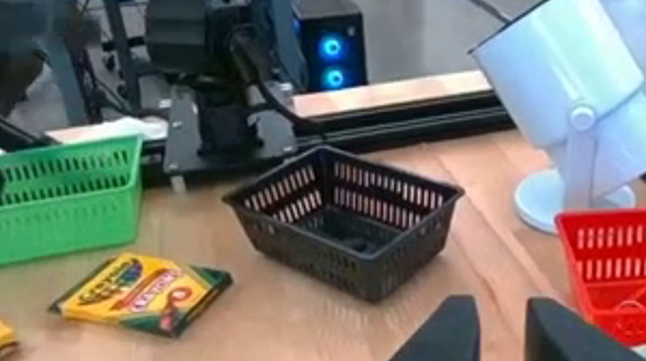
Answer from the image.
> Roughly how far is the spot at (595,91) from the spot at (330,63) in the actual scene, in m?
2.154 meters
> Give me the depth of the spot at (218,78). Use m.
0.674 meters
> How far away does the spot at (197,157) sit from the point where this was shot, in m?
0.707 meters
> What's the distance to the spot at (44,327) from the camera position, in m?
0.530 meters
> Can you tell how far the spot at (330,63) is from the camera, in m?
2.602 meters
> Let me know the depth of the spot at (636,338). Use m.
0.382 meters
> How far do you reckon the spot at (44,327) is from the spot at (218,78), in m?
0.266 meters
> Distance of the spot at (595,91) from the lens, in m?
0.484 meters
